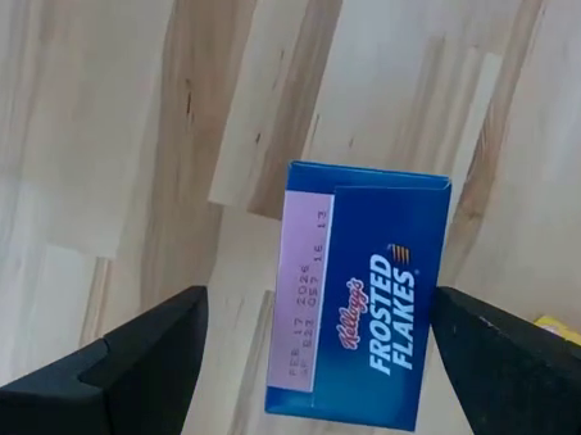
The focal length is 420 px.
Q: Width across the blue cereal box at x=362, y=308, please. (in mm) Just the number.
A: 39
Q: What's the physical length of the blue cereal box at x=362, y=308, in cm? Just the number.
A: 6.6
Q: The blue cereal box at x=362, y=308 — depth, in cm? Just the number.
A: 10.6
